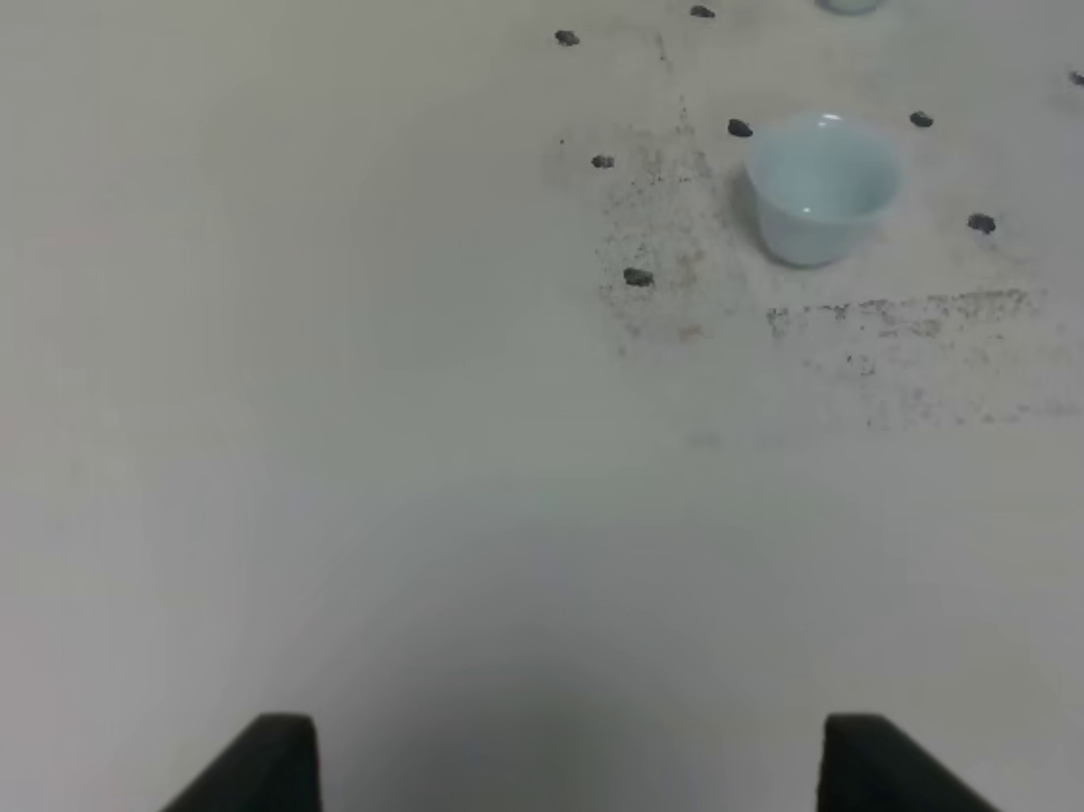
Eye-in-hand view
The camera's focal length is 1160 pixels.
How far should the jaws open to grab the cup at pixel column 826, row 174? 2.0 in
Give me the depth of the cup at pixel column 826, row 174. 17.4 in
